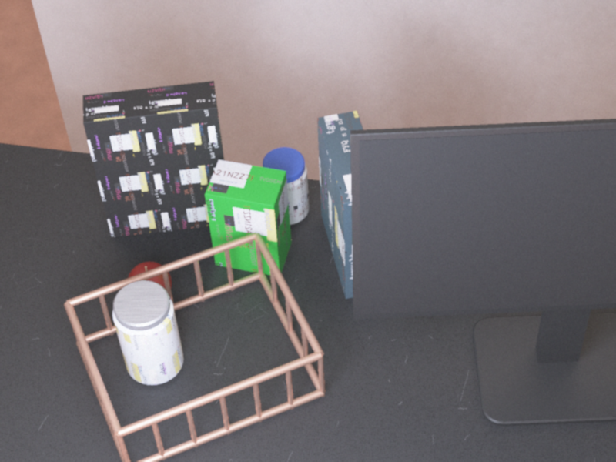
distant one of the spot at pixel 554,164, the box seen at 154,155: The box seen at 154,155
sensor-to-spot at pixel 202,205 distance: 1.9 m
straight-line distance the box seen at 154,155 to the jar seen at 148,332: 0.3 m
the spot at pixel 447,173 depth: 1.4 m
